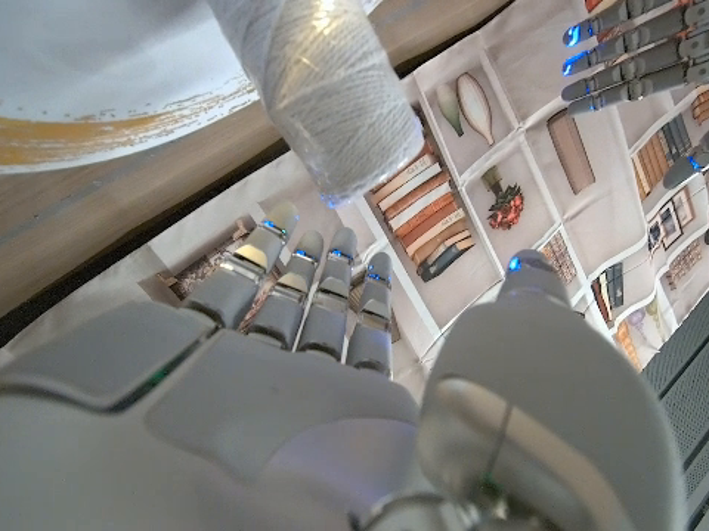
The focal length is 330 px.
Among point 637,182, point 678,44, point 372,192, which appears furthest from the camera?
point 637,182

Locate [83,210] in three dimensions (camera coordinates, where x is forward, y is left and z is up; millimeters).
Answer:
(298, 229, 43)

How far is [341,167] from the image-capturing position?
4.72 inches

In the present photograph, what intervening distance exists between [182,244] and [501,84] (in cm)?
60.6

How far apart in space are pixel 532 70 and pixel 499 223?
276 millimetres

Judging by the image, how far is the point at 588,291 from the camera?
70.7cm

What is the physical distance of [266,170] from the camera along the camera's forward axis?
496 millimetres

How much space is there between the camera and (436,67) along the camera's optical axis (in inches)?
21.84

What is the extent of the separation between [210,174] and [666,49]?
48.9cm

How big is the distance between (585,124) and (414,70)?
1.268ft

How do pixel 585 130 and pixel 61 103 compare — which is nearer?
pixel 61 103

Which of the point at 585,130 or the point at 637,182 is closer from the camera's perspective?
the point at 585,130

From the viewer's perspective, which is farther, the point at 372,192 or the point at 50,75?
the point at 372,192

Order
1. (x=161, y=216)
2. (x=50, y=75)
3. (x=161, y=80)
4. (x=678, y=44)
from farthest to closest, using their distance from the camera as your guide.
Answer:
(x=161, y=216)
(x=678, y=44)
(x=161, y=80)
(x=50, y=75)

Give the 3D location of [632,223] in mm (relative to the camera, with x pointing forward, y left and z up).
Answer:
(697, -631, 88)

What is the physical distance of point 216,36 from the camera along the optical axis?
0.183 m

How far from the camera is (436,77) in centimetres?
55.5

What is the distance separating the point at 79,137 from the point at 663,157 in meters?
1.047

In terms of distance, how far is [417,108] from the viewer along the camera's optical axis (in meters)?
0.536

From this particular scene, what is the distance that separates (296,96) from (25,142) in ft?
0.428

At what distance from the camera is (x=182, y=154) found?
315 millimetres

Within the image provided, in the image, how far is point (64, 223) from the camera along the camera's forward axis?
0.299 m

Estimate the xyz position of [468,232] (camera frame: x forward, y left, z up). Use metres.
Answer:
(0.596, -0.214, 0.057)
